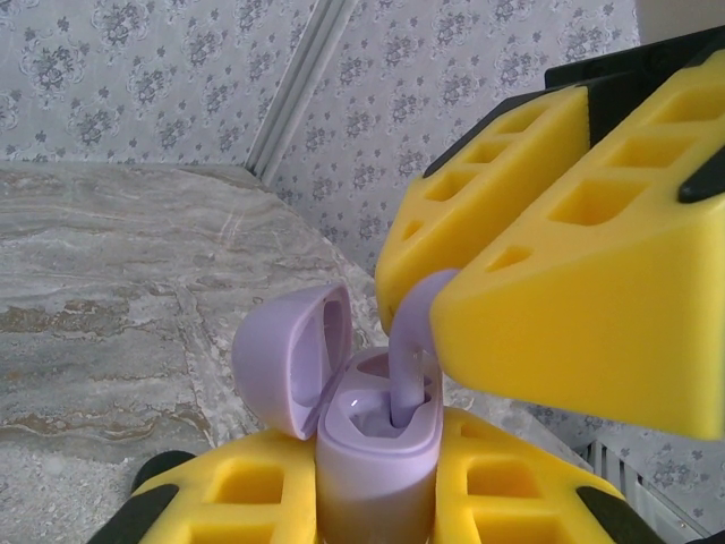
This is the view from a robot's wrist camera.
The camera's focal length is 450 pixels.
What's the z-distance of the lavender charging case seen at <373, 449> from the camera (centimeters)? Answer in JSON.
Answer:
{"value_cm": 6.6}
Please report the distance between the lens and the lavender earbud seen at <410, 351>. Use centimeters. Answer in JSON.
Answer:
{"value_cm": 7.5}
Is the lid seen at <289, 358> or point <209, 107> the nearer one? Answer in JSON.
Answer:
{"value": "lid seen at <289, 358>"}
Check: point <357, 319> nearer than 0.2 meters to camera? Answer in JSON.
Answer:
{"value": false}
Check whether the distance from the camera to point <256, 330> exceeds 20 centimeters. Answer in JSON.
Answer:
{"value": false}
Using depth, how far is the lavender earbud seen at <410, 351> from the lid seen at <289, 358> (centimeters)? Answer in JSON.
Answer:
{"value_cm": 2.0}
